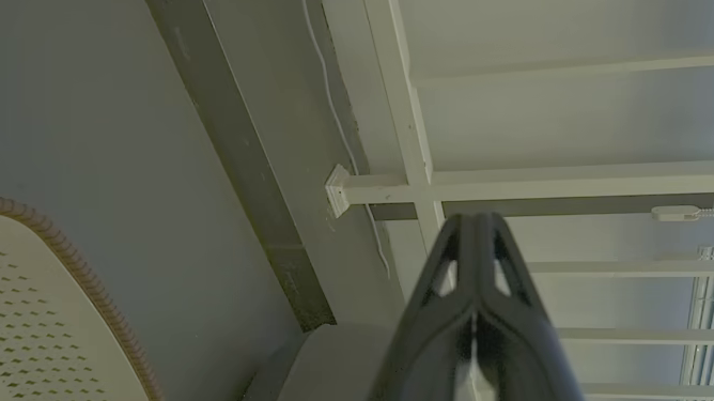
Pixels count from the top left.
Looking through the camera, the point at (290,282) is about ninety-two centimetres away.
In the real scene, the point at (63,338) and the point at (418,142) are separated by fifty-four centimetres, point to point.
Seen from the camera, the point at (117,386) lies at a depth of forty-eight centimetres.
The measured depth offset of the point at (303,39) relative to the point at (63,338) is forty-two centimetres.
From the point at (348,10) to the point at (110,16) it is forty-four centimetres.
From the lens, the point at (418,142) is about eighty-four centimetres away.
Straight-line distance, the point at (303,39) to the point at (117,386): sixty centimetres.
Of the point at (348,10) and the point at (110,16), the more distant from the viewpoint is the point at (348,10).
